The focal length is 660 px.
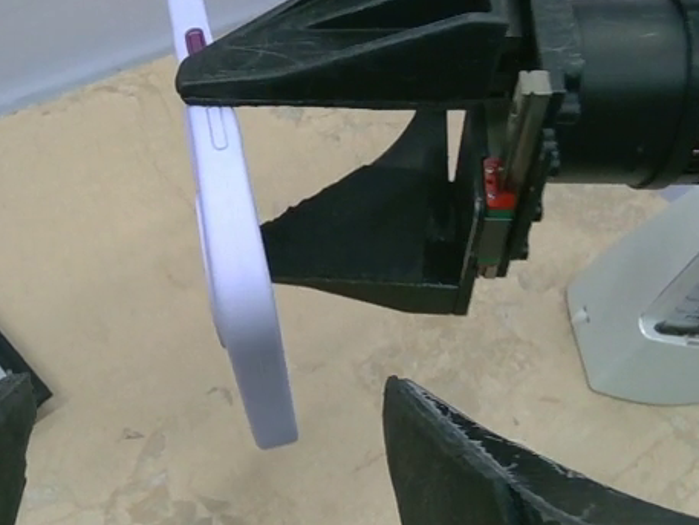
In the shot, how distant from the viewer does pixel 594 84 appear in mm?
193

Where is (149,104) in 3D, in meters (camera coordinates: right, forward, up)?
(-0.202, 0.643, 0.159)

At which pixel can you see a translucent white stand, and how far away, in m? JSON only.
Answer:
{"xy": [685, 303], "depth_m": 0.476}

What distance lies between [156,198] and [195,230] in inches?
1.96

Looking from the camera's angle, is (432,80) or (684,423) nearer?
(432,80)

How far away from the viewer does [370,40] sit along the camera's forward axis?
17.3 cm

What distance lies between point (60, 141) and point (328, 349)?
322 mm

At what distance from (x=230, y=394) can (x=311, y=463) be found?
7.4cm

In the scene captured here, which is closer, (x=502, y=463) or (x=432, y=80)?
(x=502, y=463)

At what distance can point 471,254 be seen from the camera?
20.9cm

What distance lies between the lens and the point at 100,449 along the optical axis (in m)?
0.410

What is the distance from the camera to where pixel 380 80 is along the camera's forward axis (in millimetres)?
164

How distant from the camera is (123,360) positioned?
45.5cm

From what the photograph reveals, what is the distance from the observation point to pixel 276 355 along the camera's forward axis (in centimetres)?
14.5

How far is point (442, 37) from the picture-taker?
15.6cm

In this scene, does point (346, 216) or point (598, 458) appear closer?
point (346, 216)

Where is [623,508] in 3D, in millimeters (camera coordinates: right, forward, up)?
(32, 83, -29)

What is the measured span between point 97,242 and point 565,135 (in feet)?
1.373
